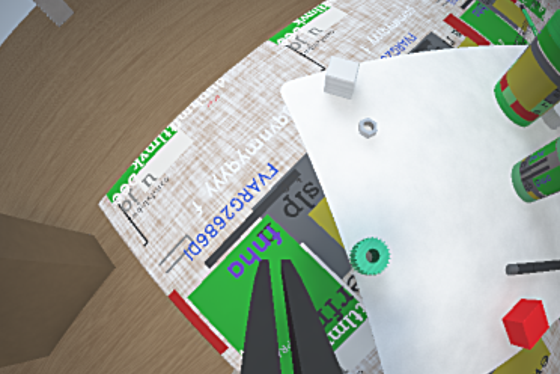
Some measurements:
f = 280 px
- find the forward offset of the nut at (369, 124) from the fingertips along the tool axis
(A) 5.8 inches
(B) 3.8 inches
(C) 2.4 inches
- (A)
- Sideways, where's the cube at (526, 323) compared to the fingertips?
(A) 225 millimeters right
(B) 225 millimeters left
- (A)
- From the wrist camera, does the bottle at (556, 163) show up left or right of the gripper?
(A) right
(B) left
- (A)
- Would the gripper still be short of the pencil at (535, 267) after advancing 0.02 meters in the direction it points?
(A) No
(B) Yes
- (B)
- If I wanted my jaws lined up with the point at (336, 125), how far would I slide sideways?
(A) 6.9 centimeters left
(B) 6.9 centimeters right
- (B)
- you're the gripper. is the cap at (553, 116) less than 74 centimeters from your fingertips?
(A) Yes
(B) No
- (A)
